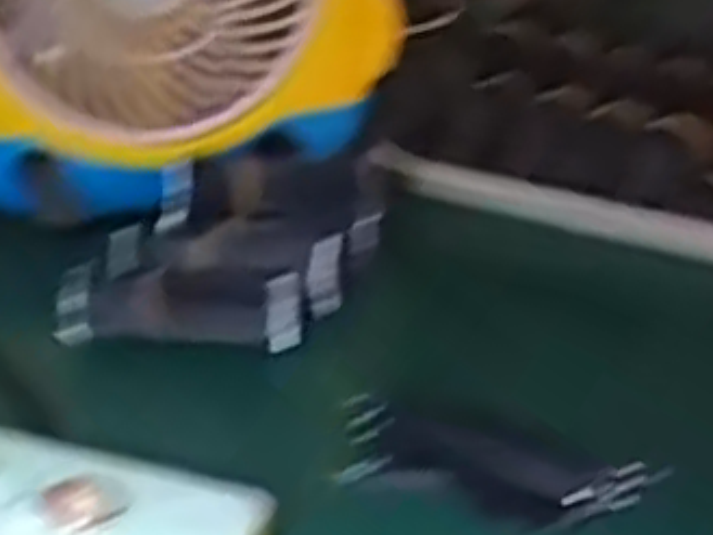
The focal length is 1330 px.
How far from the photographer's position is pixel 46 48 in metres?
0.679

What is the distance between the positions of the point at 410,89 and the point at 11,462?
346 mm

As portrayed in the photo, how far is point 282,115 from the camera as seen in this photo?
733 mm

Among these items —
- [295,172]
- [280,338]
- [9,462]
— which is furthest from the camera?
[295,172]

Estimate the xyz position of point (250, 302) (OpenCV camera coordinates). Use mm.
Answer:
(-50, 16, 620)

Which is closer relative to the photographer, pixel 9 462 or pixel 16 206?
pixel 9 462

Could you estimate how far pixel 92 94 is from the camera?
69.2 centimetres

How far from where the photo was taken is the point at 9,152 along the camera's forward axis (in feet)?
2.273

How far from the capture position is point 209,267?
629mm

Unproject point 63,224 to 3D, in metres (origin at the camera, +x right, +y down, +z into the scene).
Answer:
(-0.157, -0.023, 0.715)

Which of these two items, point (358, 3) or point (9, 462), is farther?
point (358, 3)

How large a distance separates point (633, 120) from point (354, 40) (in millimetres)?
156

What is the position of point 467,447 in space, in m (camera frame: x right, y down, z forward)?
(0.044, 0.071, 0.524)

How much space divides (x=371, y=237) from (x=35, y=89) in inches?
7.43

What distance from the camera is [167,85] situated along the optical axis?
698 mm

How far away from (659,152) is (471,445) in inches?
9.93

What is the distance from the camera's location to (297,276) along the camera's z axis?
0.616 metres

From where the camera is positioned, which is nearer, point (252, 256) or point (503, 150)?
point (252, 256)

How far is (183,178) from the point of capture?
667 mm

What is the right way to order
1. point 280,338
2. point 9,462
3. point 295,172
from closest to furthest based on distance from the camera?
1. point 9,462
2. point 280,338
3. point 295,172

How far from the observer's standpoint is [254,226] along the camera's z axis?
664 mm

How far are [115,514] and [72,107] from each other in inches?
11.34

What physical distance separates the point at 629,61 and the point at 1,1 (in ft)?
1.249
